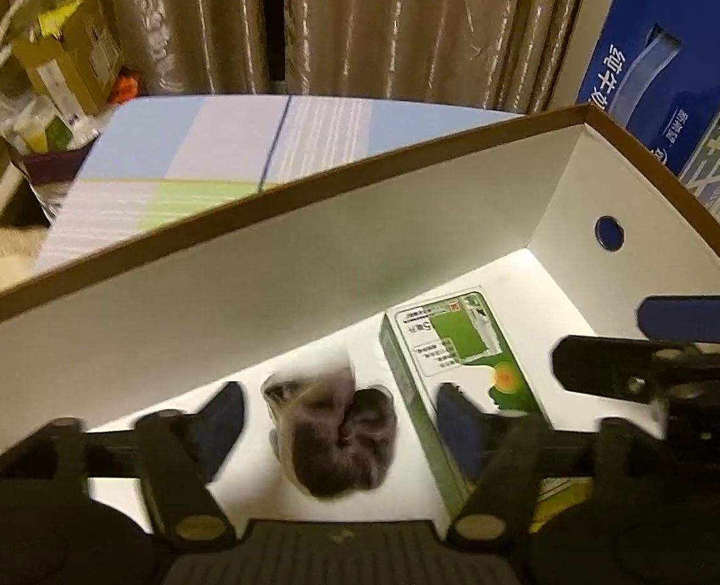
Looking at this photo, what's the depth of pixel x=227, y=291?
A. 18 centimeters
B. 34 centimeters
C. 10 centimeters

A

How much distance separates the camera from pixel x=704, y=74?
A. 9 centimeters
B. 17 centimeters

B

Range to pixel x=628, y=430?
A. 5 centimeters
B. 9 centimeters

B

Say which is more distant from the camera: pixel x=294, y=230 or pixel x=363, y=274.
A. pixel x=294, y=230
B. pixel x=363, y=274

B

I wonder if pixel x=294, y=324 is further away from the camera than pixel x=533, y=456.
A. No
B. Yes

B

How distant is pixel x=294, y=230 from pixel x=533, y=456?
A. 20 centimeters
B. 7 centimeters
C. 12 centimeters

C

